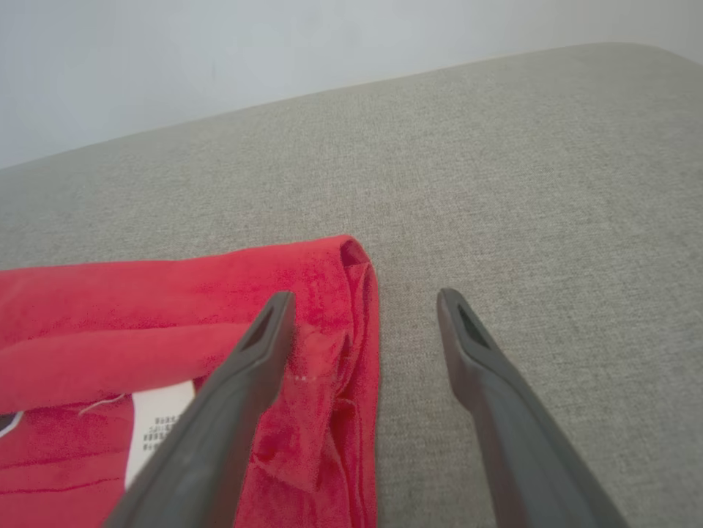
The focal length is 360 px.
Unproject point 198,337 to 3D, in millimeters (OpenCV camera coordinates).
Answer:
(-57, 27, 135)

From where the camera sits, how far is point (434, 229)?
167mm

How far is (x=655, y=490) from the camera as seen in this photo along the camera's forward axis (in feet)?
0.279

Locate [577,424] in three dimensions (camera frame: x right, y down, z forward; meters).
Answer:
(0.070, 0.050, 0.101)

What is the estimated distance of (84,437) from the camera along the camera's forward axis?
0.434ft

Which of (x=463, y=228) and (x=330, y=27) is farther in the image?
(x=330, y=27)

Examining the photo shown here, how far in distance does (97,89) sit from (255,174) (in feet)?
1.351

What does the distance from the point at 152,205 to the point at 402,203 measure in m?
0.156

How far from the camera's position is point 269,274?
154 millimetres

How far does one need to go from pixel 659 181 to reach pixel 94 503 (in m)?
0.271

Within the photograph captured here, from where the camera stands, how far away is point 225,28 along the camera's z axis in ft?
1.472

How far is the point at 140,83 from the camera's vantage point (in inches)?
19.28

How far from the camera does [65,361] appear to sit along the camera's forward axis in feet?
0.458

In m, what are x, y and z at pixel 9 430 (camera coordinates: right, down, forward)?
(-0.135, 0.065, 0.139)

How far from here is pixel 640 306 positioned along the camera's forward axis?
0.398 ft

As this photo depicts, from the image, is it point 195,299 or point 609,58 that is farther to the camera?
point 609,58

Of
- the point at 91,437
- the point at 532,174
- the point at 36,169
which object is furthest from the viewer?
the point at 36,169

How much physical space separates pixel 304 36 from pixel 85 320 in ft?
1.389

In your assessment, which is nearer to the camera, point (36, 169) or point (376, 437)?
point (376, 437)

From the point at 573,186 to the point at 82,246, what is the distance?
270 mm

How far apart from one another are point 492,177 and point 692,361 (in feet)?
0.390

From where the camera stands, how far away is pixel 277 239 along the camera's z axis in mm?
184

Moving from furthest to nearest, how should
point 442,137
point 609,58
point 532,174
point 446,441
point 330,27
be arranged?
1. point 330,27
2. point 609,58
3. point 442,137
4. point 532,174
5. point 446,441
